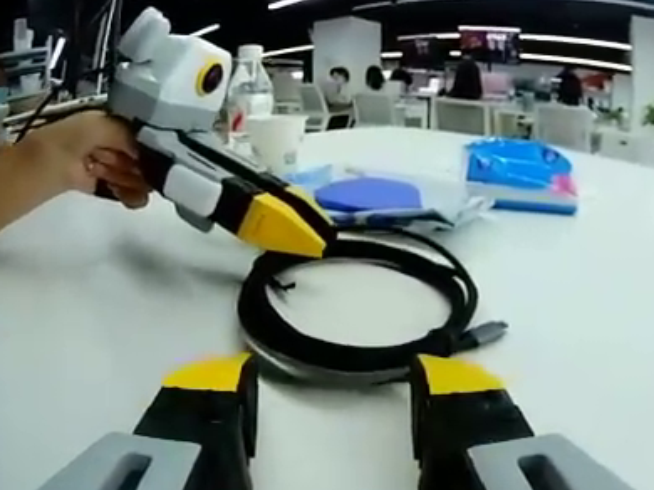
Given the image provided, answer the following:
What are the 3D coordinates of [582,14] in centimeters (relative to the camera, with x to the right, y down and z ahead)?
(368.3, -312.8, 329.2)

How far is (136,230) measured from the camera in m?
0.303

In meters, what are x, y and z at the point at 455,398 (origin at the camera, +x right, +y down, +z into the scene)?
(0.033, 0.042, 0.085)

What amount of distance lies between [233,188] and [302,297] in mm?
74

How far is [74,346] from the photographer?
15.0 cm

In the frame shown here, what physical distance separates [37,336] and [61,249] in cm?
13.9

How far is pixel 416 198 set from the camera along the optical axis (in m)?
0.331

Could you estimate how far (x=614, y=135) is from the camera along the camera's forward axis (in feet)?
7.494

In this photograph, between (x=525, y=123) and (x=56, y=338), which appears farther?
(x=525, y=123)

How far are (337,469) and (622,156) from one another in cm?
349.8

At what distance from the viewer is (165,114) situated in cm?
20.0

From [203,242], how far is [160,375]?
154mm

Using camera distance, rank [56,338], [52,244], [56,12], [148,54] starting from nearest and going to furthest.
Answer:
[56,338], [148,54], [52,244], [56,12]

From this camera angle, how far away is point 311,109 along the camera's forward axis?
11.603 feet

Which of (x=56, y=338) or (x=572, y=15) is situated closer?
(x=56, y=338)

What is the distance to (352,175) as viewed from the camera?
407mm

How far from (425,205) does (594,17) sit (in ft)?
18.562

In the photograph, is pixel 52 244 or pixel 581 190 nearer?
pixel 52 244

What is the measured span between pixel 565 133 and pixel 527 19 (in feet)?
9.247

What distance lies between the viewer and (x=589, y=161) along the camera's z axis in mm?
691

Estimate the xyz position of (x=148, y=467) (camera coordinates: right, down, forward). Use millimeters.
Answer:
(-36, 47, 56)

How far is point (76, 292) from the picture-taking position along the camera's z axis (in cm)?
19.8

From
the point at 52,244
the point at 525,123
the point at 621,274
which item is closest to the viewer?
the point at 621,274
